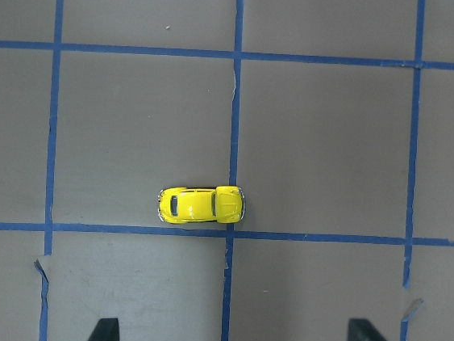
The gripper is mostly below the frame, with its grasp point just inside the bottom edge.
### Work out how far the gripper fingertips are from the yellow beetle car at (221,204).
0.308 meters away.

